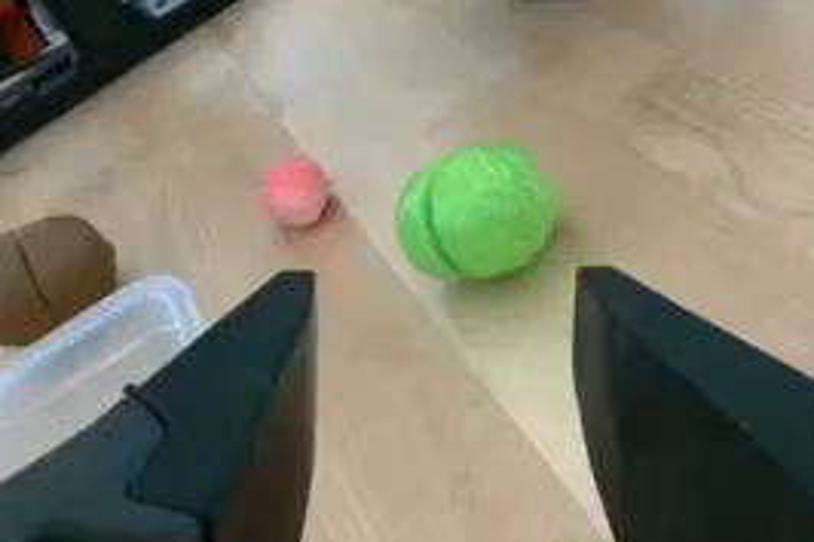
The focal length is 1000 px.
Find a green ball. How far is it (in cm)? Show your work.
Location: (475, 206)
Edge pixels: (399, 214), (555, 214)
Size in the image = 555 - 399 = 156 px
Physical size ≈ 5.1 cm
Depth = focal length · physical size / size in the image = 1000 · 5.1 / 156 = 32.7 cm
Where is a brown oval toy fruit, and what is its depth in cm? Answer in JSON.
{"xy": [41, 274], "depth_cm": 42.6}
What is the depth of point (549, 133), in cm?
38.9
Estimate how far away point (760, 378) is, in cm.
7.6
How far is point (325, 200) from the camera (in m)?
0.417
